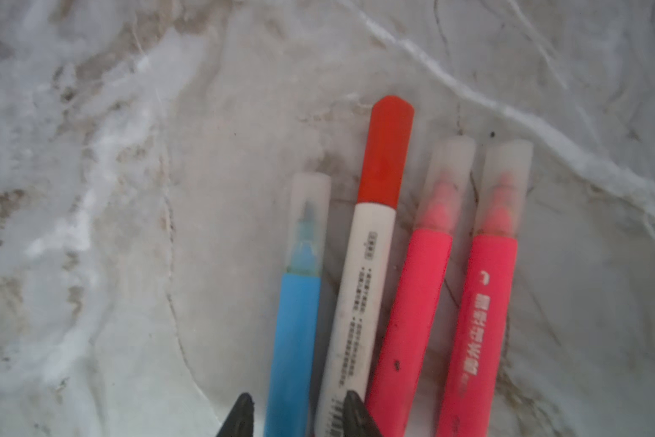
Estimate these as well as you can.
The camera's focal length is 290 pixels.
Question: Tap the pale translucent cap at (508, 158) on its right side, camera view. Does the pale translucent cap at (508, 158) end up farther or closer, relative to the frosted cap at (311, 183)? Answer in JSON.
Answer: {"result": "closer"}

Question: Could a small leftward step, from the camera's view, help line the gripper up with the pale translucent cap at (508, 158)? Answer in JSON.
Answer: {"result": "no"}

